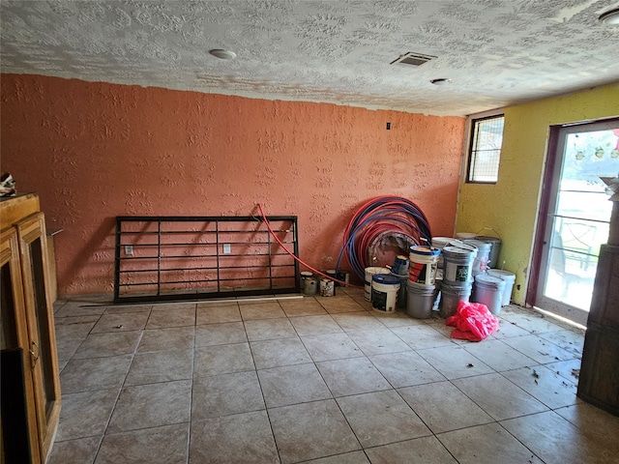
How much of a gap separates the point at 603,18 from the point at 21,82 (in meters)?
4.79

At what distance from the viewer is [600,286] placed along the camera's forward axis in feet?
7.79

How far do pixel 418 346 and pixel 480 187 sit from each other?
2686 millimetres

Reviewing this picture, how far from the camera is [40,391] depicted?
1.70 metres

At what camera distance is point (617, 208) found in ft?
7.50

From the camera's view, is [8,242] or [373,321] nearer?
[8,242]

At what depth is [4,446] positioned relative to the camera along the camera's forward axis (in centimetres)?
116

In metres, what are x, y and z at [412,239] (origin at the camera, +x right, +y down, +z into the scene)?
(1.42, 0.10, 4.84)

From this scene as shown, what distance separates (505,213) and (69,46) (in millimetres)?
4762

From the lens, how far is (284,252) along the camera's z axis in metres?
4.57

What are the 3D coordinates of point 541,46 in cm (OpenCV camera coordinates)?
(162, -130, 246)

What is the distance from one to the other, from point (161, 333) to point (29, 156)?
2334 millimetres

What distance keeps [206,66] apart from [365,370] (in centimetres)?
290

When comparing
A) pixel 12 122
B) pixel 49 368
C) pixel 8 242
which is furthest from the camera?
pixel 12 122

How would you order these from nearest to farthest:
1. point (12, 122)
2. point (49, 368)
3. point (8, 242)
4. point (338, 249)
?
point (8, 242)
point (49, 368)
point (12, 122)
point (338, 249)

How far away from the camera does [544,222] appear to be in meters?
4.00

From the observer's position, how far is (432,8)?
196 centimetres

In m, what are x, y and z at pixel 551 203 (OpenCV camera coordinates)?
(2.71, -0.32, 3.93)

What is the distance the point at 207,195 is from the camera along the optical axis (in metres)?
4.20

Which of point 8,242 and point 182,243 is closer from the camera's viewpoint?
point 8,242

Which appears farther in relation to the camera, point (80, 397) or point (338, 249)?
point (338, 249)

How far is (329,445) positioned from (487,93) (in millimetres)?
3712

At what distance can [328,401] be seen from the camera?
233cm
